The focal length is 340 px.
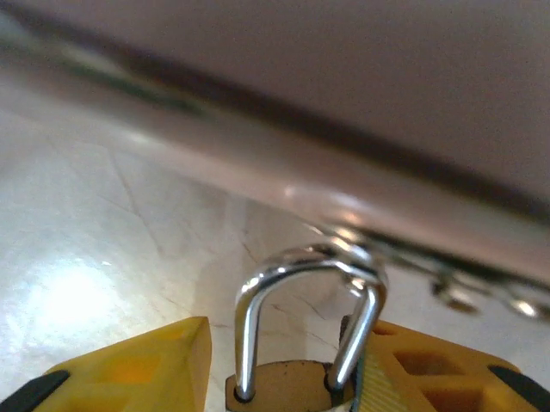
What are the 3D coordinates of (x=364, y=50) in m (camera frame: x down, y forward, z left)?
(-0.047, 0.102, -0.027)

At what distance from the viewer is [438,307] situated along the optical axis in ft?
0.348

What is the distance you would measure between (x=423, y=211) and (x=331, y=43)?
0.057 m

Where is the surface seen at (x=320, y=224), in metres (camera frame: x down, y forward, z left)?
(0.005, 0.101, -0.014)

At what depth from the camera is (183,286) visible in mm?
102

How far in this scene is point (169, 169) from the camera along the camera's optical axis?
0.101 meters

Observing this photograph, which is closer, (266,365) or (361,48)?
(266,365)

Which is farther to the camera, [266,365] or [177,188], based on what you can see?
[177,188]

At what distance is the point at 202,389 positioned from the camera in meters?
0.084

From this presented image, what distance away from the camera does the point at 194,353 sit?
7.6 cm

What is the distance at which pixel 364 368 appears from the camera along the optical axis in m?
0.072

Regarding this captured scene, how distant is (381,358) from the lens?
0.067 meters

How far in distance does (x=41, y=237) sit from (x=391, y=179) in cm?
10.6

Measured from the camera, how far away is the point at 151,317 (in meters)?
0.102

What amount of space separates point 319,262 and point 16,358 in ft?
0.325

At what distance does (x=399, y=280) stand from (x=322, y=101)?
0.197 ft

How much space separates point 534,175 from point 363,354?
0.261 ft

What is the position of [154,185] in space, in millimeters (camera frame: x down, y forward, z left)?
(-6, 101, 36)

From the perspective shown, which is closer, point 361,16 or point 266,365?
point 266,365

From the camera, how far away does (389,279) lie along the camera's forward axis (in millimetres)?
105
